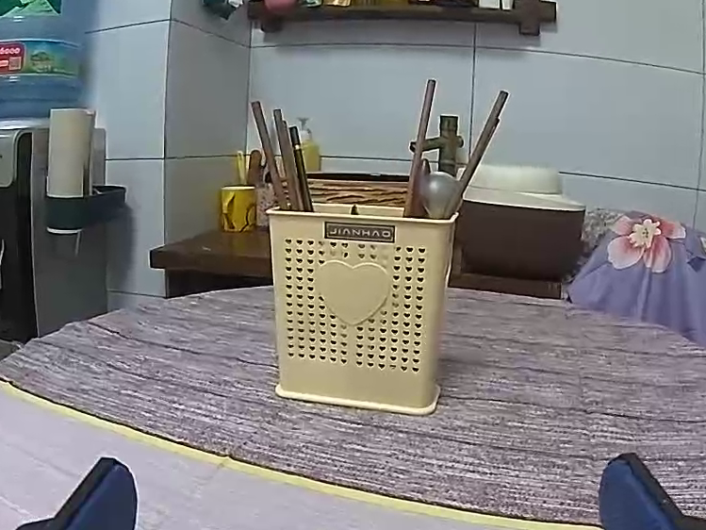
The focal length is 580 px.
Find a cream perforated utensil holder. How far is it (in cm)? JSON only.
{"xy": [363, 280], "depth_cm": 43.0}
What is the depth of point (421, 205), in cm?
46.0
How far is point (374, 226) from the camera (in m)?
0.42
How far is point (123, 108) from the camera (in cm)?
112.0
